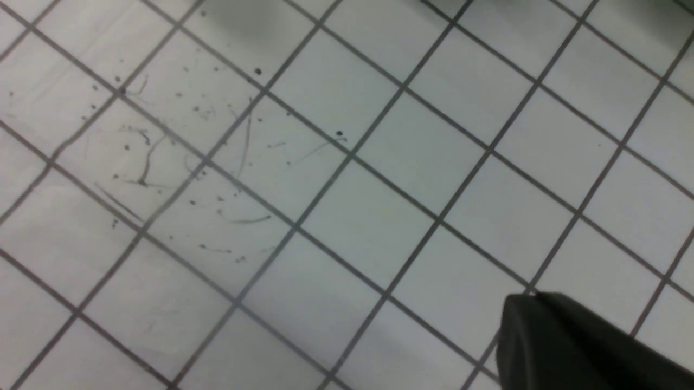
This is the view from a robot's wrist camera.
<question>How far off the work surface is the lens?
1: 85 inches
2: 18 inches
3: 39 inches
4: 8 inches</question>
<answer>4</answer>
